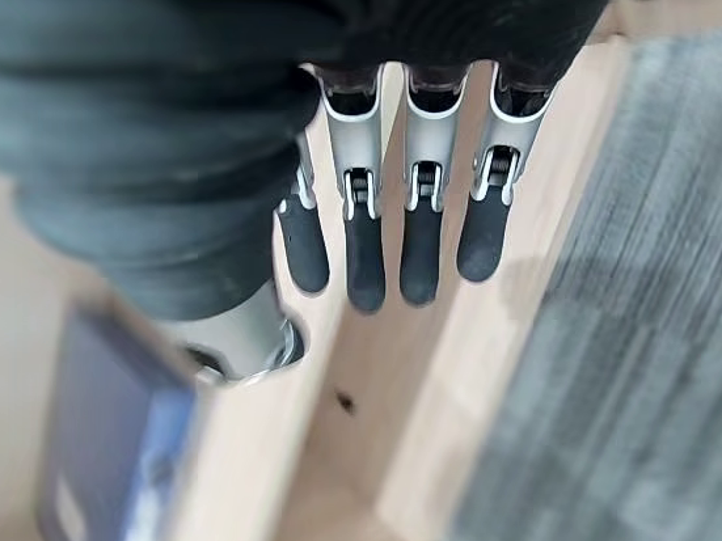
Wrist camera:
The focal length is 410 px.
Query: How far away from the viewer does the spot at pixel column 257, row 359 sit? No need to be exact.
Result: around 3 in
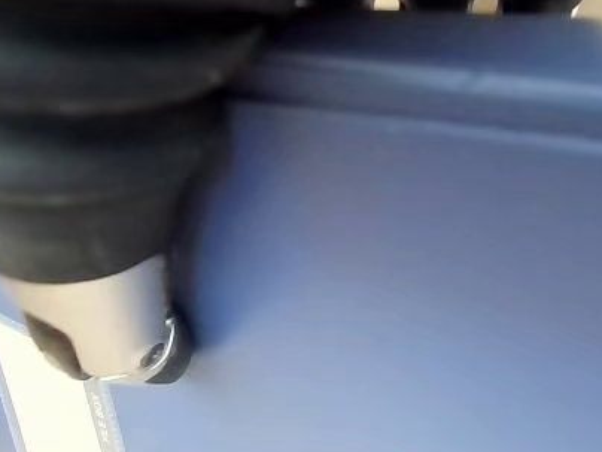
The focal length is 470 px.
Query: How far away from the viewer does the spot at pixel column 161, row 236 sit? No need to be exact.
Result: around 3 in
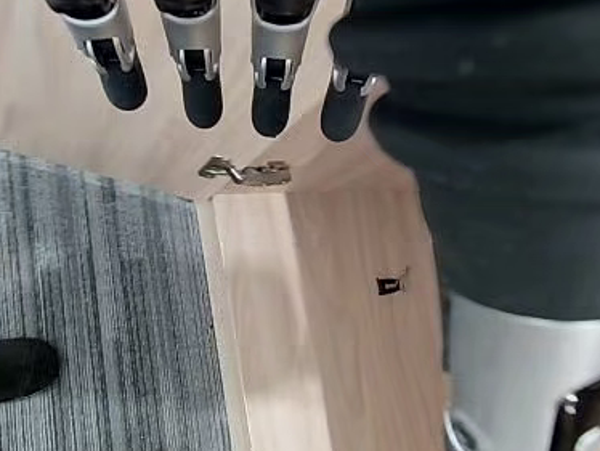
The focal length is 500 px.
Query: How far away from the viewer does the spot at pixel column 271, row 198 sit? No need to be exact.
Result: around 23 in
